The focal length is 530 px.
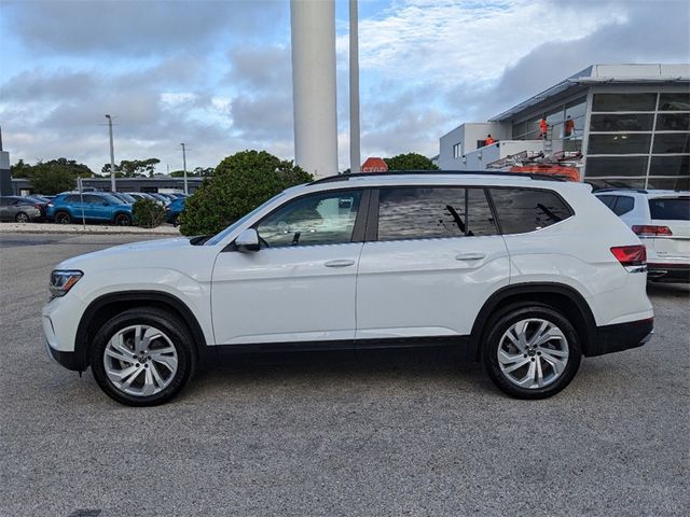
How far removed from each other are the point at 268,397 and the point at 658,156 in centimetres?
2632

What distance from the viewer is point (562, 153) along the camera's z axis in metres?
20.2

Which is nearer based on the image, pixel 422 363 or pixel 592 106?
pixel 422 363

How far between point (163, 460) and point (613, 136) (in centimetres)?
2652

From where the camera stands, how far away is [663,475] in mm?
3193

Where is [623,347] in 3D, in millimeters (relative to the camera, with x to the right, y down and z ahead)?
(2270, 724, 4340)

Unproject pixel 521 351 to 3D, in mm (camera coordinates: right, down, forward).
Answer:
(1413, 747, 4270)

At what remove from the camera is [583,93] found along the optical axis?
82.0 ft

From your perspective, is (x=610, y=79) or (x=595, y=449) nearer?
(x=595, y=449)

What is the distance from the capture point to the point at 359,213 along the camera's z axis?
4.33 metres

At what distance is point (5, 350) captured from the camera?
5.85 metres

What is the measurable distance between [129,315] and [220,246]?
2.86 feet

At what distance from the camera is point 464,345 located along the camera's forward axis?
4270 mm

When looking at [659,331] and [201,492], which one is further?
[659,331]

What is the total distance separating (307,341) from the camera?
4.17m

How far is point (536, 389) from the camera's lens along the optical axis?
426cm

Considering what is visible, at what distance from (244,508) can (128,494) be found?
0.70 metres

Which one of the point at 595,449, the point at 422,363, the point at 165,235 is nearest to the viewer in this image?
the point at 595,449

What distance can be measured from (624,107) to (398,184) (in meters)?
24.6

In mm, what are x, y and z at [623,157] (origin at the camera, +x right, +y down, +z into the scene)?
(13142, -4754, 25125)

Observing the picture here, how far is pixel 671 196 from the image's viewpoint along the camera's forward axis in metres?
8.06

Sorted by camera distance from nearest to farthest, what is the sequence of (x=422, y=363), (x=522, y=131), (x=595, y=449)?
(x=595, y=449), (x=422, y=363), (x=522, y=131)

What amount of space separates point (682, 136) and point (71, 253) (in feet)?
85.0
